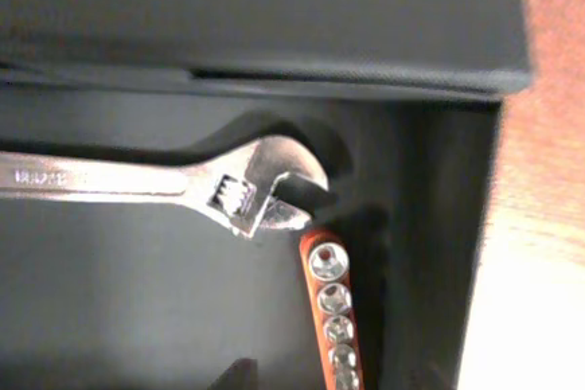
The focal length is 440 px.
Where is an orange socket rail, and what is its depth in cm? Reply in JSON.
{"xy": [319, 242], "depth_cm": 18.1}
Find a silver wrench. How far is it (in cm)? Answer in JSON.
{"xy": [223, 186], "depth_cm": 17.1}
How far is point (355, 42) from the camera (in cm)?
9.6
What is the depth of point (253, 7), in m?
0.091
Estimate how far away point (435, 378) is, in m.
0.082
